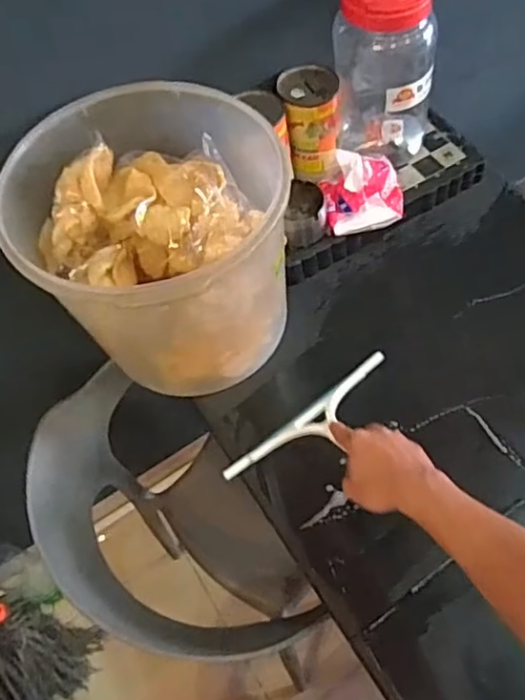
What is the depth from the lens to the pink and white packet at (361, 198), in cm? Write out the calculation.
Edge pixels: (343, 149), (343, 236)
Real size across the line of sight ~ 12.3 cm
Size in the image = 236 - 149 = 87 px
Focal length ~ 620 px
Depth = focal length * real size / size in the image = 620 * 12.3 / 87 = 87.7 cm
